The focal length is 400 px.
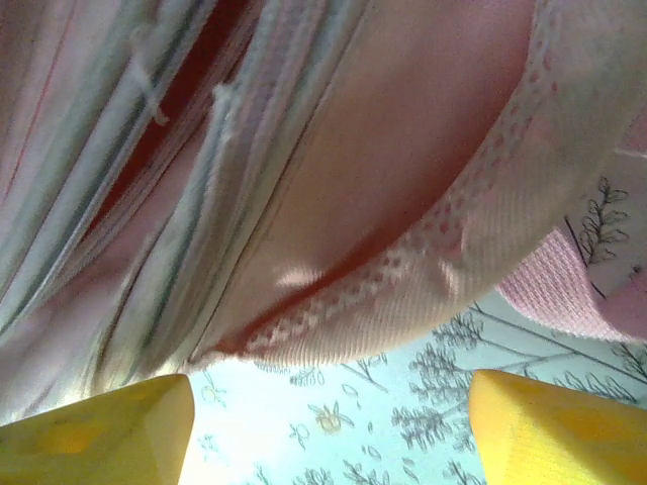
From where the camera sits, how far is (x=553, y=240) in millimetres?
109

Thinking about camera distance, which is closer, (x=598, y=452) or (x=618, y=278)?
(x=598, y=452)

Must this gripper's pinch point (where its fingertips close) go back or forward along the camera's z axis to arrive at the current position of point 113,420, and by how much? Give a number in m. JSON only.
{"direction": "back", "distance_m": 0.023}

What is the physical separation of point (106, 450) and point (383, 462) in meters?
0.11

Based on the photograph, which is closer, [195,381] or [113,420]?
[113,420]

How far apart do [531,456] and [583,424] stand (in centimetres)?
1.2

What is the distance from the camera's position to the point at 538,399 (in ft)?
0.24

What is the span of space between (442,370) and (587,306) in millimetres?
46

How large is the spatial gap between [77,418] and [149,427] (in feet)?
0.04

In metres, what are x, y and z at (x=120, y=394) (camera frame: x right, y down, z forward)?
(-0.042, 0.031, 0.081)

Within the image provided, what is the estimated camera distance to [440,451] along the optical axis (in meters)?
0.13

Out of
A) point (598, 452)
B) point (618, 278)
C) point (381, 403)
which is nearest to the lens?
point (598, 452)

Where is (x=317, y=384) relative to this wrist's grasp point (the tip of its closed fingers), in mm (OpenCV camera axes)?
(-4, 19, 59)

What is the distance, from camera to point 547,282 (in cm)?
11.1

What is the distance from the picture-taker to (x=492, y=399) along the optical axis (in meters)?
0.08

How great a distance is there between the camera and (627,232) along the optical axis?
10.1cm

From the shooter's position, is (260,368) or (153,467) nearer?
(153,467)

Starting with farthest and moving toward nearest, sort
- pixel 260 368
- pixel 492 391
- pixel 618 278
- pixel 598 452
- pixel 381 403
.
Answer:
1. pixel 260 368
2. pixel 381 403
3. pixel 618 278
4. pixel 492 391
5. pixel 598 452

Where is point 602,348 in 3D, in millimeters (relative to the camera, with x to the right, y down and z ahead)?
(74, 29, 105)

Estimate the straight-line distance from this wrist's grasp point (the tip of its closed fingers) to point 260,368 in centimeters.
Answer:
8.0

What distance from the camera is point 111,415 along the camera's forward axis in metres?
0.07

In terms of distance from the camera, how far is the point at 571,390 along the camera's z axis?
0.254 ft

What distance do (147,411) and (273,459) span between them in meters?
0.11

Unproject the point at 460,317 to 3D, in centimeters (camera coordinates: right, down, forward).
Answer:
(4.2, 2.4, 12.3)

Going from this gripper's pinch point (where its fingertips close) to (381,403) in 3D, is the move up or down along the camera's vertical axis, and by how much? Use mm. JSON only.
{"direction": "down", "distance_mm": 22}

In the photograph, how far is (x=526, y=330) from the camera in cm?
11.4

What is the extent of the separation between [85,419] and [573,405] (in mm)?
90
